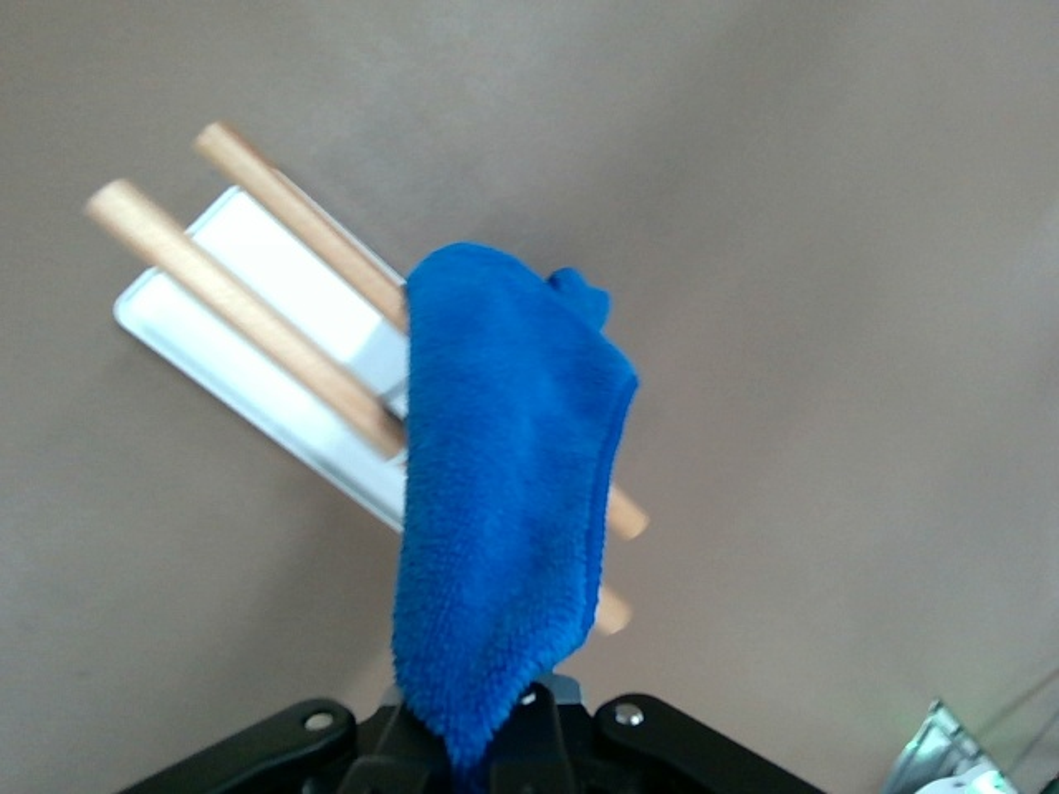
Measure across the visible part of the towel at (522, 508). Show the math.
Actual span ≈ 4.6 cm
Endpoints: (406, 504), (605, 512)
Apparent span = √((605 − 406)² + (512 − 504)²) = 199 px
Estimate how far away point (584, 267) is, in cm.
39.6
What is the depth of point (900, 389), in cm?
50.6
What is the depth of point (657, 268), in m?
0.416
